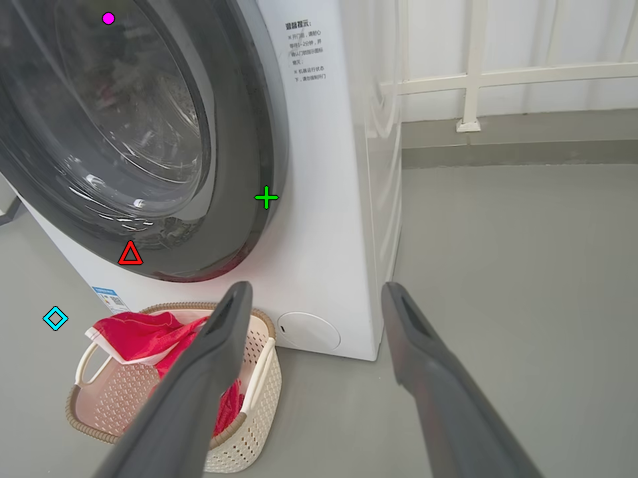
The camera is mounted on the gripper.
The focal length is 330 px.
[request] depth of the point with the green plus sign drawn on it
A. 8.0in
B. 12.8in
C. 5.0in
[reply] B
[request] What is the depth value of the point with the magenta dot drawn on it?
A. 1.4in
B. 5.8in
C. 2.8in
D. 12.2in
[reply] D
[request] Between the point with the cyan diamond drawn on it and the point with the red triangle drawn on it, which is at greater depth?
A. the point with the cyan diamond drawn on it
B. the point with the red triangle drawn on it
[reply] A
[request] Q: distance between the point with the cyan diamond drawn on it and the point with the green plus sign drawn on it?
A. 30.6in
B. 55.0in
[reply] A
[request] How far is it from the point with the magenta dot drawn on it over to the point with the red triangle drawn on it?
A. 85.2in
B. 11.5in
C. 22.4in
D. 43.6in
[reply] B
